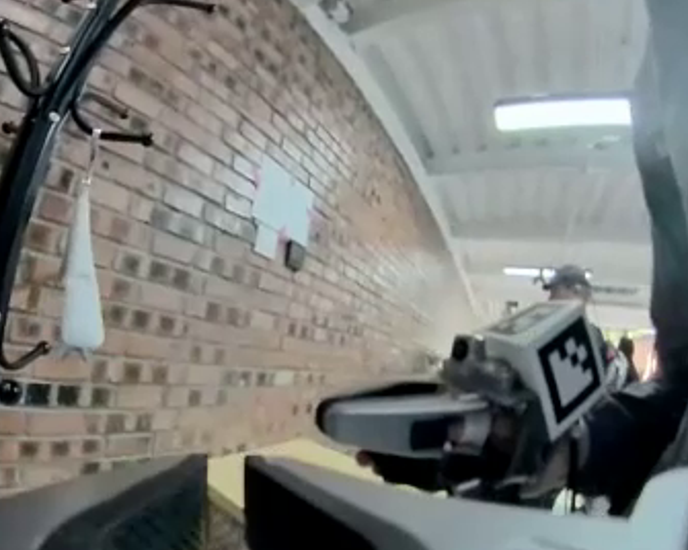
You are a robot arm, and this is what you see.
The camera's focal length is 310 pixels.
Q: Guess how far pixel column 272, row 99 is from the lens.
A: 38.2 inches
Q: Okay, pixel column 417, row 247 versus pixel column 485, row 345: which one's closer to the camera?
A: Pixel column 485, row 345
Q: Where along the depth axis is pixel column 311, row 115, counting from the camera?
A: 46.5 inches
